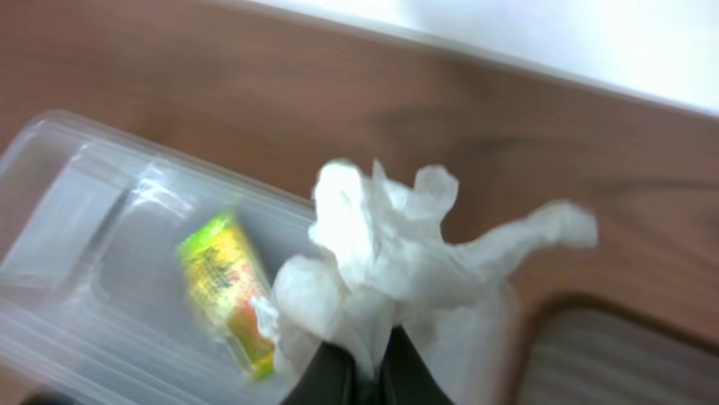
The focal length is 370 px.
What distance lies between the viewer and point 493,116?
33.8cm

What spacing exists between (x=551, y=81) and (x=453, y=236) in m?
0.181

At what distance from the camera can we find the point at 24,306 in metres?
0.308

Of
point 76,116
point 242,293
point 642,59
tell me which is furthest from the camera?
point 76,116

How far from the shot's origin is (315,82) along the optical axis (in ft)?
1.186

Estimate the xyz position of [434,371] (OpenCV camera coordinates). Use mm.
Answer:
(54, 127, 275)

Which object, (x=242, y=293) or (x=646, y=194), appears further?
(x=646, y=194)

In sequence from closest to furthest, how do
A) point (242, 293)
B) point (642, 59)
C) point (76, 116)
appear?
1. point (242, 293)
2. point (642, 59)
3. point (76, 116)

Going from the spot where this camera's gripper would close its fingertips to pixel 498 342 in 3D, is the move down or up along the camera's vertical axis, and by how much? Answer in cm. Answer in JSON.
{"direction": "down", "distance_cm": 7.3}

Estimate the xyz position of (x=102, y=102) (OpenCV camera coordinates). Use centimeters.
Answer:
(-26.6, -10.2, 37.0)

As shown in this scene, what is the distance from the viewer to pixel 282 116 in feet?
1.155

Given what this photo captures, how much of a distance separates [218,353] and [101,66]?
326 millimetres

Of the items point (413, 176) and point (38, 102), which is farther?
point (38, 102)

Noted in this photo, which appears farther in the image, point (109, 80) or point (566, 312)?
point (109, 80)

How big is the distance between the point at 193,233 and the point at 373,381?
28.5 centimetres

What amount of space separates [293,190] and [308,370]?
272mm

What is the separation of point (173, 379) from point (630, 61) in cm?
45.5

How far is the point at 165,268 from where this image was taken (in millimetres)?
306

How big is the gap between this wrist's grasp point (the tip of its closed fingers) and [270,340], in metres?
0.200

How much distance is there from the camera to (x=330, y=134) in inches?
13.50

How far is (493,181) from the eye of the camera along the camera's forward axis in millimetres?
319

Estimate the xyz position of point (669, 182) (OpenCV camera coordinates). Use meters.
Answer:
(0.263, -0.017, 0.309)

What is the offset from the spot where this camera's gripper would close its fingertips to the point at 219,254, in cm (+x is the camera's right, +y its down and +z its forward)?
(-11.1, 0.7, 19.0)

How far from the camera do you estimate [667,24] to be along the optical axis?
268mm

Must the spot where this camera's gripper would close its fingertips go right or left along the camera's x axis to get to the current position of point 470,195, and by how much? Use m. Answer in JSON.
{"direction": "right", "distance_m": 0.094}

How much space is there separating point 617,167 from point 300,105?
0.959 feet

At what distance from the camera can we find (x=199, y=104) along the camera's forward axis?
362mm
